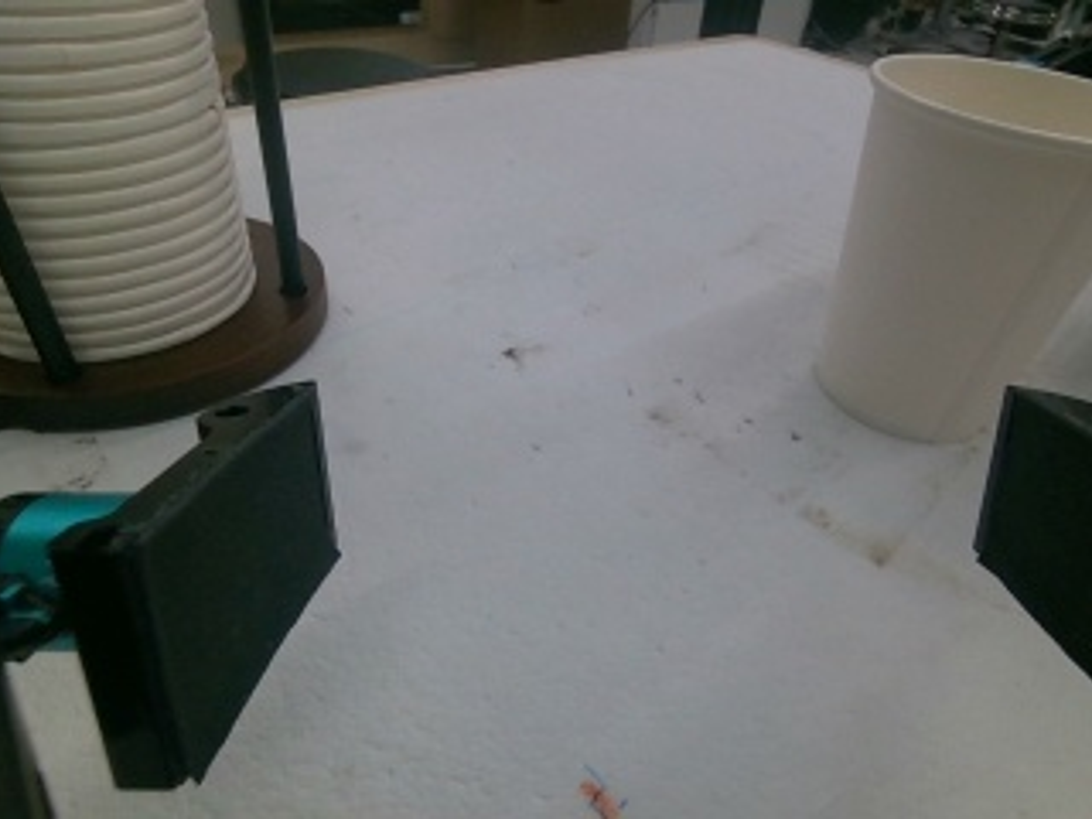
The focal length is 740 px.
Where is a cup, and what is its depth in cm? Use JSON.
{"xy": [991, 240], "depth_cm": 17.3}
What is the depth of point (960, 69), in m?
0.207
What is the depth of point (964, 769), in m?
0.139
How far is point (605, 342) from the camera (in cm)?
24.1
